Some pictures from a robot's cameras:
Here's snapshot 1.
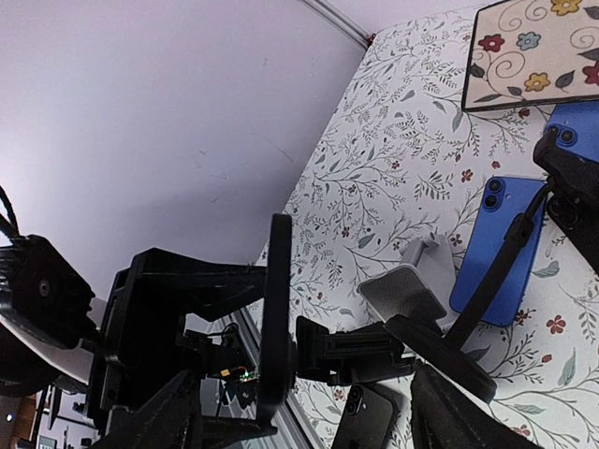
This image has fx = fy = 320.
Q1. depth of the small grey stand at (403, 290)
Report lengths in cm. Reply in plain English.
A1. The small grey stand at (403, 290) appears at a camera distance of 26.8 cm.

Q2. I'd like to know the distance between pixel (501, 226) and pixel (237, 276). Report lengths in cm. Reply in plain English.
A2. distance from pixel (501, 226) to pixel (237, 276) is roughly 25.3 cm

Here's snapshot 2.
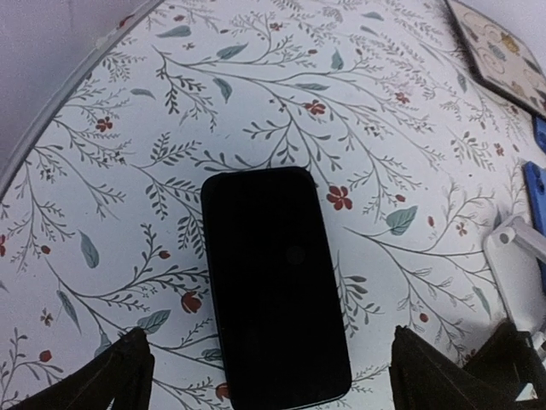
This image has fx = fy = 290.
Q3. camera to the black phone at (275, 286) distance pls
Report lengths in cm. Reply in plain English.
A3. Seen from the camera, the black phone at (275, 286) lies at a depth of 16.0 cm.

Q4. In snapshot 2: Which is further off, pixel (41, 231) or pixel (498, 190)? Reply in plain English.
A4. Of pixel (41, 231) and pixel (498, 190), the one farther from the camera is pixel (498, 190).

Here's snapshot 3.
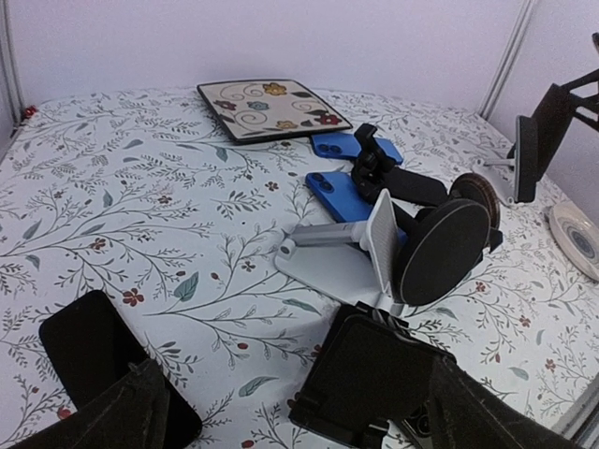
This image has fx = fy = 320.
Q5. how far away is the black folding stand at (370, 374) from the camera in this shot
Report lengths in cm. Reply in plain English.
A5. From the look of it, the black folding stand at (370, 374) is 16.5 cm from the camera.

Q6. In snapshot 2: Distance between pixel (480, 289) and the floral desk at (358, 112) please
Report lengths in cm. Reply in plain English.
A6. The Euclidean distance from pixel (480, 289) to the floral desk at (358, 112) measures 17.7 cm.

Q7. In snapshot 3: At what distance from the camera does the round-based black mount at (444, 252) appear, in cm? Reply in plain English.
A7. The camera is separated from the round-based black mount at (444, 252) by 25.7 cm.

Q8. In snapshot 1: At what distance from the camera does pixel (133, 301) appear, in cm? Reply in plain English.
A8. From the lens, pixel (133, 301) is about 15.7 cm away.

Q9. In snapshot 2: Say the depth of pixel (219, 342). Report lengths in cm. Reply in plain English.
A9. Measured from the camera, pixel (219, 342) is 14.6 cm away.

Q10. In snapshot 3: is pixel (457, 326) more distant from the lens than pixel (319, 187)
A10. no

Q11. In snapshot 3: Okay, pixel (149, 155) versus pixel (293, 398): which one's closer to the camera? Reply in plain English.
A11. Of pixel (149, 155) and pixel (293, 398), nearest the camera position is pixel (293, 398).

